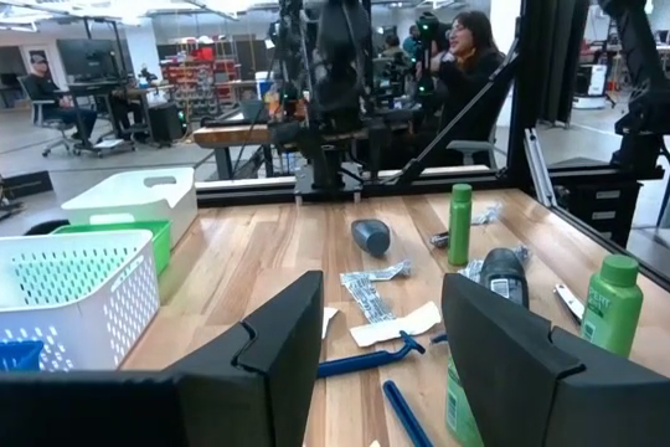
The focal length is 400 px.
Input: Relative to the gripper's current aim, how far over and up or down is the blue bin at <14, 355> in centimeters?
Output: Left 26.5 centimetres, down 13.9 centimetres
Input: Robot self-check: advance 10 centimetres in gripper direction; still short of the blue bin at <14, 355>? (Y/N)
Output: Y
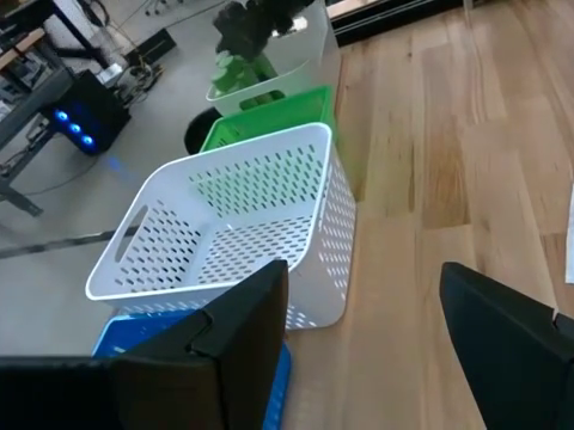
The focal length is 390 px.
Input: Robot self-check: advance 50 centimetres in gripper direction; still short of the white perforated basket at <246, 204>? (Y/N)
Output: N
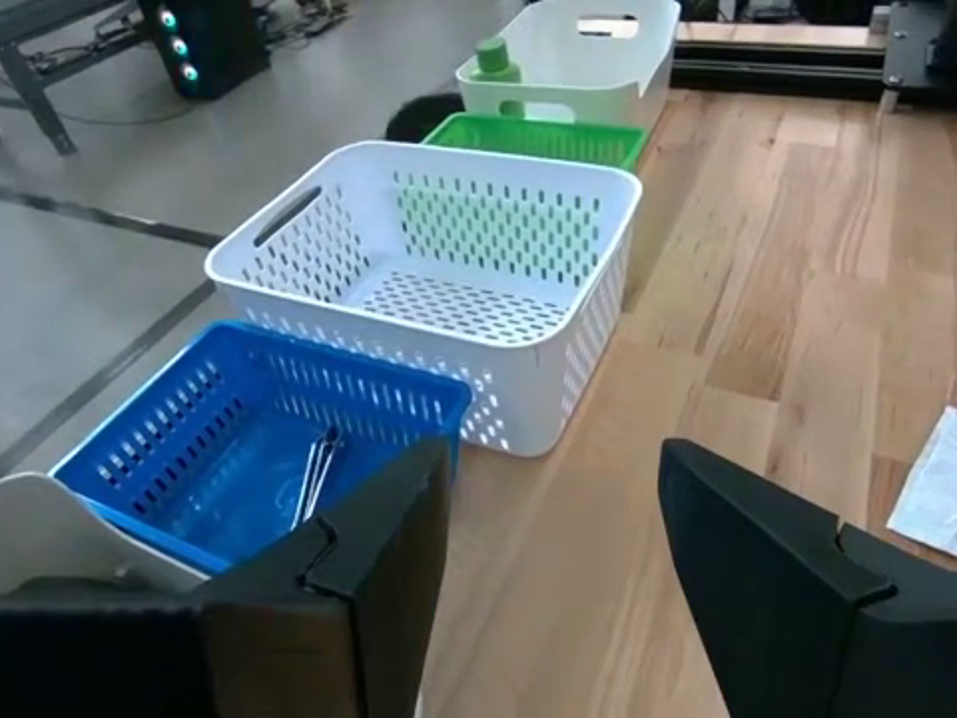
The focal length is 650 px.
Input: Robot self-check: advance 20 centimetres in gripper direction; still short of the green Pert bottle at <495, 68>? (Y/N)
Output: Y
